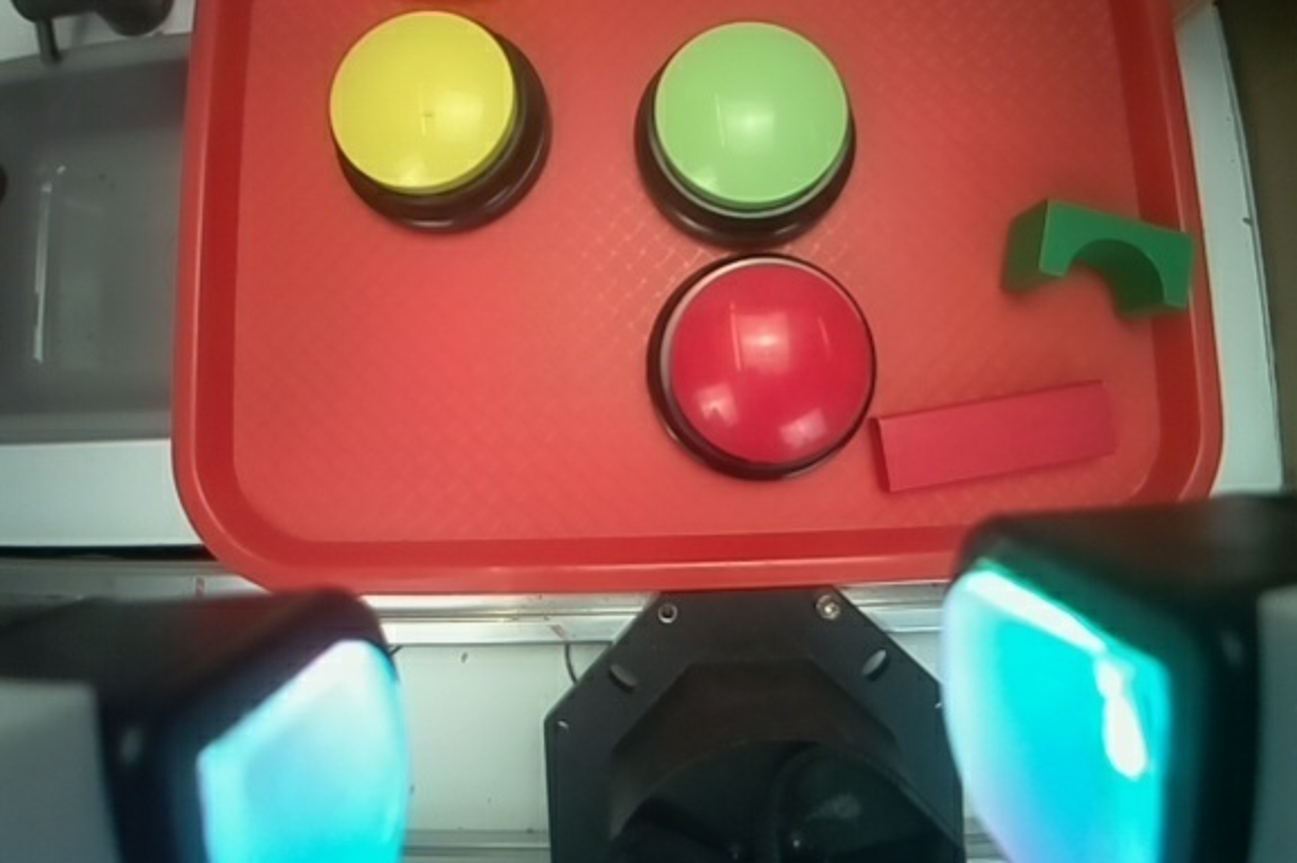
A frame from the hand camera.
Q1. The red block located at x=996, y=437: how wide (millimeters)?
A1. 30 mm

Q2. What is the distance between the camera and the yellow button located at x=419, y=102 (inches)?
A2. 10.5 in

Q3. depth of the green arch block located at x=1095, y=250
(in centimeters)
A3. 28.4 cm

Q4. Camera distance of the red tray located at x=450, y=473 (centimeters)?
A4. 28.9 cm

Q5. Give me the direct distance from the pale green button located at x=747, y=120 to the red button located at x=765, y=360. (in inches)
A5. 3.5 in

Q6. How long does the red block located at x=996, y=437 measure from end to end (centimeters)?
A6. 9.4 cm

